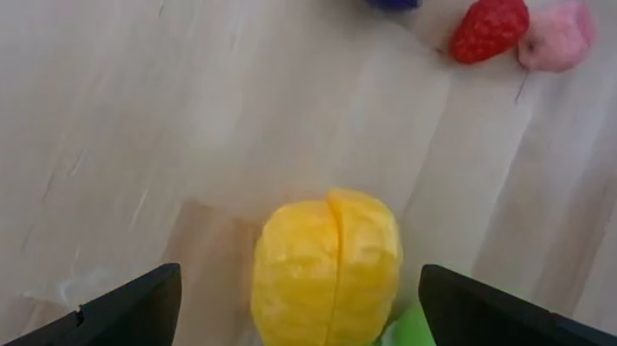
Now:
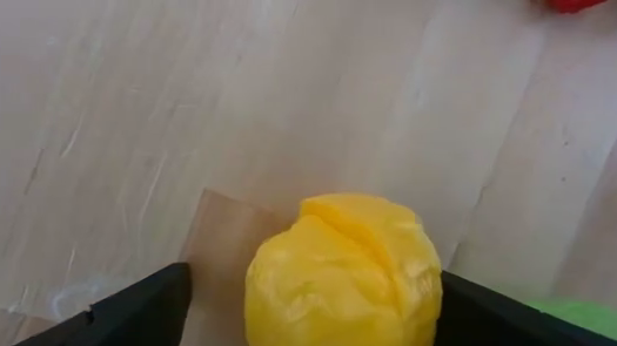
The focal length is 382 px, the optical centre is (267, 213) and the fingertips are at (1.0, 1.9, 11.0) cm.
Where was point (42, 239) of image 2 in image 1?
[54, 239]
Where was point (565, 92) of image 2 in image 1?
[471, 122]
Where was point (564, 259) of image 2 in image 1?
[482, 246]
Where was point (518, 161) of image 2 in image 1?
[440, 168]
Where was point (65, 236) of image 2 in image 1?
[71, 237]
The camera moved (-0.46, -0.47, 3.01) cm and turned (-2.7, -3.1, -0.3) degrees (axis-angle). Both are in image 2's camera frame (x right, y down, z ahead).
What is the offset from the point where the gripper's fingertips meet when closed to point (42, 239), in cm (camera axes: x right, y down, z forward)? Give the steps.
In image 1: (54, 239)
Lens distortion: small
Without the rotation = (54, 239) rotated by (2.7, 3.1, 0.3) degrees = (81, 219)
Parallax in x = 81 - 42 = 39 px
Pixels from centre = 81 - 267 = -186 px
Depth = (focal length * move right - pixels from centre * move ahead) / parallax = (382 * (-0.46) - (-186) * 3.01) / 39 = (-175.72 - (-559.86)) / 39 = 384.14 / 39 = 9.8 cm
Right of the camera = (x - centre x) * depth / focal length = (42 - 267) * 9.8 / 382 = -5.8 cm
Down from the camera = (y - centre y) * depth / focal length = (239 - 213) * 9.8 / 382 = 0.7 cm
From the fingertips = (right, down, depth) - fingertips = (-5.8, 0.7, 9.8) - (1.0, 1.9, 11.0) = (-6.8, -1.2, -1.2) cm
Is that point where the fingertips would close? no
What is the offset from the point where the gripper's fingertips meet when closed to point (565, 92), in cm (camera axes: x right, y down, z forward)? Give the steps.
In image 1: (471, 122)
Lens distortion: small
Without the rotation = (471, 122) rotated by (2.7, 3.1, 0.3) degrees = (502, 101)
Parallax in x = 502 - 565 = -63 px
Pixels from centre = 502 - 267 = 235 px
Depth = (focal length * move right - pixels from centre * move ahead) / parallax = (382 * (-0.46) - 235 * 3.01) / (-63) = (-175.72 - 707.35) / (-63) = -883.07 / (-63) = 14.0 cm
Right of the camera: about 11.1 cm
Down from the camera: about -4.5 cm
From the fingertips = (right, down, depth) - fingertips = (11.1, -4.5, 14.0) - (1.0, 1.9, 11.0) = (10.1, -6.4, 3.0) cm
Is that point where the fingertips would close? no
